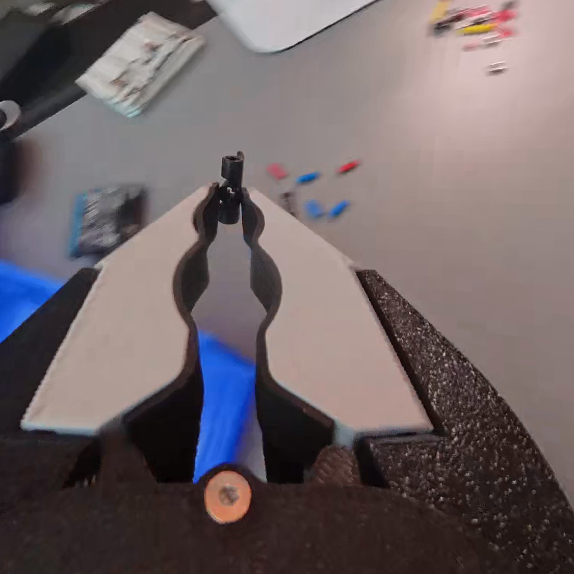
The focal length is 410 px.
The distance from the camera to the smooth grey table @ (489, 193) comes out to 0.31 metres.
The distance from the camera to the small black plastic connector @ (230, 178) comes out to 0.14 metres.
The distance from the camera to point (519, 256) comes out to 0.29 metres.
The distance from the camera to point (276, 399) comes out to 0.07 metres.
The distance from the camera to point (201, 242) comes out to 0.10 metres.
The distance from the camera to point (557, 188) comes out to 0.31 metres.
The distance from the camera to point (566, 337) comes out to 0.28 metres.
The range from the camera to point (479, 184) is 0.31 metres.
